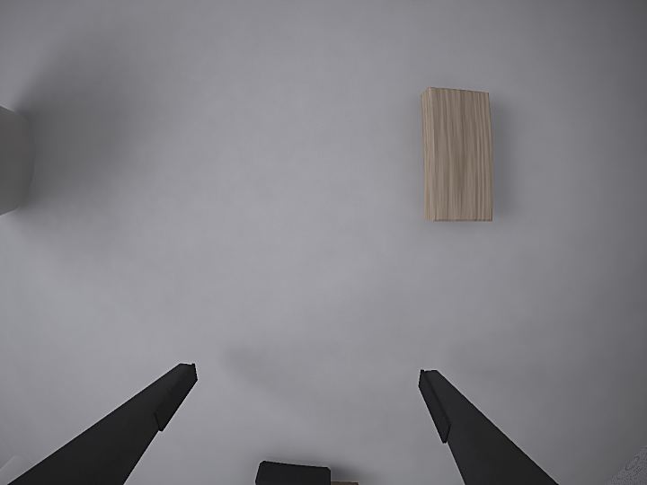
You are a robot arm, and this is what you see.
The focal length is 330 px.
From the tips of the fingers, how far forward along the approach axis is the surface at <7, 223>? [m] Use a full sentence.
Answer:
In the gripper's forward direction, the gap from the tips to the surface at <7, 223> measures 0.015 metres.
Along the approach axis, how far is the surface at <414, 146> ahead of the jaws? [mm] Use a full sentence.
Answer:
In the gripper's forward direction, the gap from the tips to the surface at <414, 146> measures 12 millimetres.
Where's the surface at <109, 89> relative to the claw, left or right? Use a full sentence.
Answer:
For alignment with the surface at <109, 89>, the direction of travel is left.
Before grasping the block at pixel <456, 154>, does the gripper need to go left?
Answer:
No
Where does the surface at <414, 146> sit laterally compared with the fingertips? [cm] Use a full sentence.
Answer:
The lateral shift required before the jaws line up with the surface at <414, 146> is 4.6 centimetres right.
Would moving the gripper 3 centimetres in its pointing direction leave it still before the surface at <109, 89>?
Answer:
No
